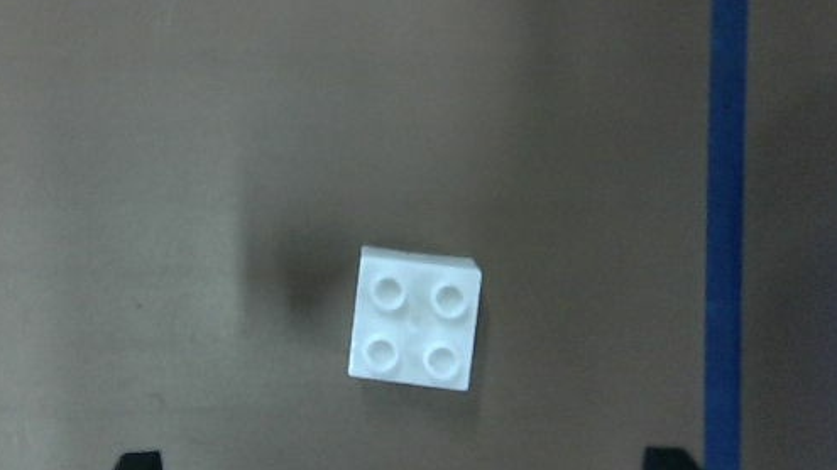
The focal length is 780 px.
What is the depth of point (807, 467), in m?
0.216
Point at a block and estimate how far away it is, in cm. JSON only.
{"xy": [415, 316], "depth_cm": 20.3}
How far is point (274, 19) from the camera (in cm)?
21.7
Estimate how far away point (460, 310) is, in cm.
20.0
